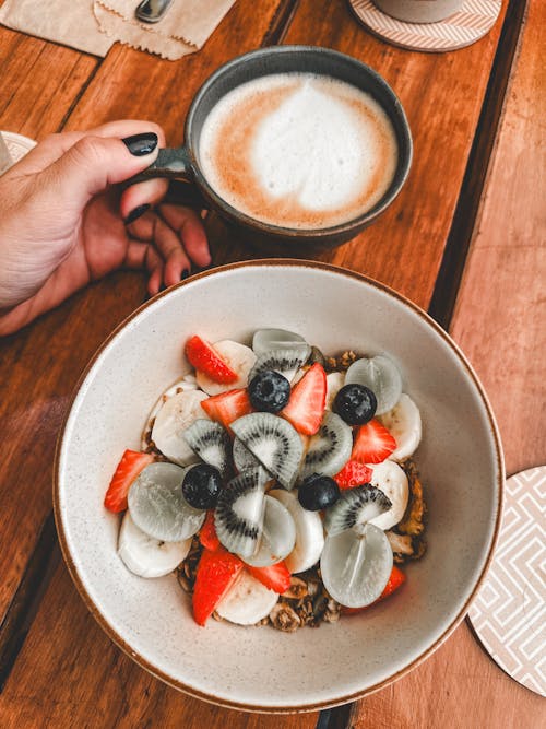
Tell me the width of the fruit bowl at pixel column 437, row 460 in the real world.
(A) 0.181 m
(B) 0.341 m
A

Give me a length estimate for the banana slice at pixel column 303, row 532.
(A) 0.032 m
(B) 0.047 m
A

Tell me the width of the ceramic mug at pixel column 257, row 70 in the real world.
(A) 0.092 m
(B) 0.142 m
A

